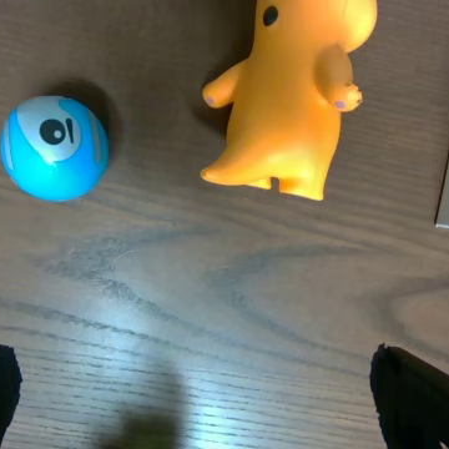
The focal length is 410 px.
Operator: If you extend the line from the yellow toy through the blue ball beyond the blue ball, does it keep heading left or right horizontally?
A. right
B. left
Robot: B.
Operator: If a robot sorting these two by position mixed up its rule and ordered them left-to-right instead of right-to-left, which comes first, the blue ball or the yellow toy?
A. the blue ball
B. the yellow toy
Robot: A.
